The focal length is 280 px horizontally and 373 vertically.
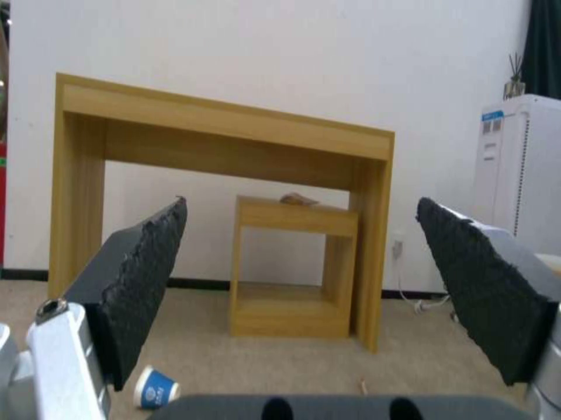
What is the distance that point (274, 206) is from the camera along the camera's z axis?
1290 millimetres

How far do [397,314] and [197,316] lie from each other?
1.23 metres

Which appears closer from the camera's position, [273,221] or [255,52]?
[273,221]

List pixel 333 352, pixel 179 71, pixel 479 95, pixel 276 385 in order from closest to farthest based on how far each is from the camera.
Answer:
pixel 276 385 → pixel 333 352 → pixel 179 71 → pixel 479 95

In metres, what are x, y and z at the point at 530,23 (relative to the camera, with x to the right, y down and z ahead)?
(1.912, -1.076, 2.060)

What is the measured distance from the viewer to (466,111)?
2031mm

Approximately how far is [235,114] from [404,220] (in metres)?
1.42

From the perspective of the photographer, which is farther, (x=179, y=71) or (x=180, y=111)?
(x=179, y=71)

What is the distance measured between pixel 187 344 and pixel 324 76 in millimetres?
1436

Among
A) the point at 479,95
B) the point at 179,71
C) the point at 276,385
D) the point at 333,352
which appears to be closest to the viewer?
the point at 276,385

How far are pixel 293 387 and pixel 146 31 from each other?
1.62 metres

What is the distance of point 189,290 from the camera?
1700mm

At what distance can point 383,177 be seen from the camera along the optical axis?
1.28 meters

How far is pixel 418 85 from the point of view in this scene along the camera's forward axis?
194.0cm

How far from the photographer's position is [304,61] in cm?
178.3

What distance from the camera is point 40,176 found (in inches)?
60.82

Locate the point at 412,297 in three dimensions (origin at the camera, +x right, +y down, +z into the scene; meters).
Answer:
(0.986, 0.477, 2.039)

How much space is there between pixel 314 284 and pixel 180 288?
2.810 feet

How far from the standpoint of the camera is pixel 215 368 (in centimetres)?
105.3

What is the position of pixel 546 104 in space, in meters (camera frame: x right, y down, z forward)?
(1.369, -0.414, 1.388)

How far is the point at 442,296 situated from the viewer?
6.866 ft

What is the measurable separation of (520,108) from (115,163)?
88.12 inches

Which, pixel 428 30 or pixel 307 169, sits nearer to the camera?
pixel 307 169
